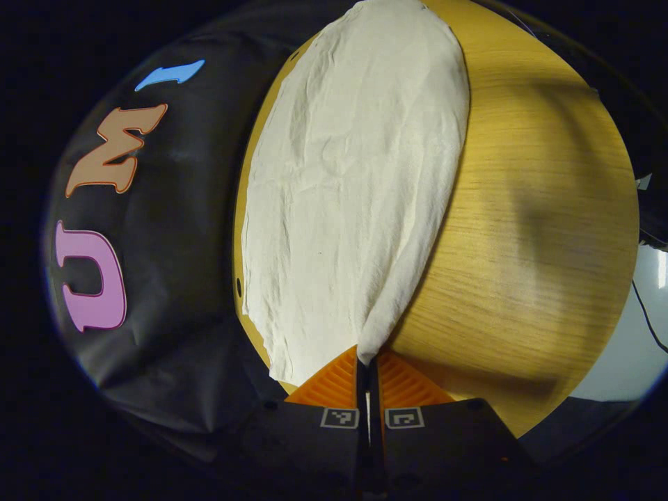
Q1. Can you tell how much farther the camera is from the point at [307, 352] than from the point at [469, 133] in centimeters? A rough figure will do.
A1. 12

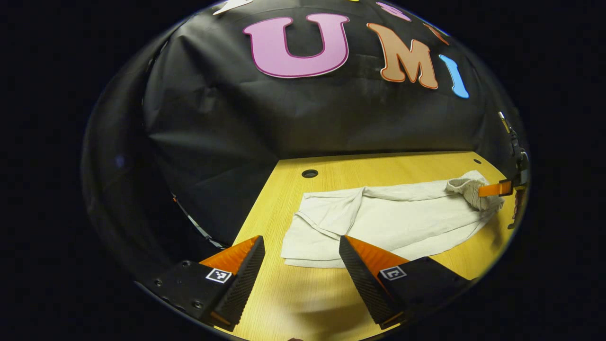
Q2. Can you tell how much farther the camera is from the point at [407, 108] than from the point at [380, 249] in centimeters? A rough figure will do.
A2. 28

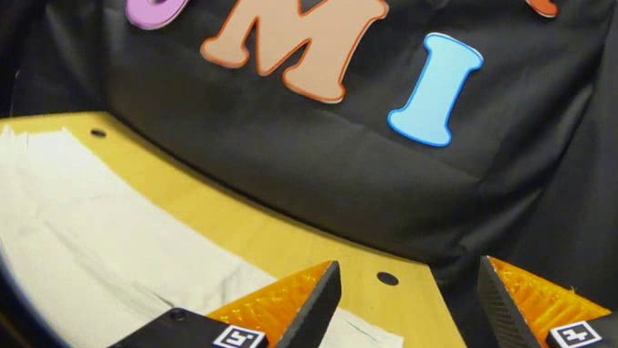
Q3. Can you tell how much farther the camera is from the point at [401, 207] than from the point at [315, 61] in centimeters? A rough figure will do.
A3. 13

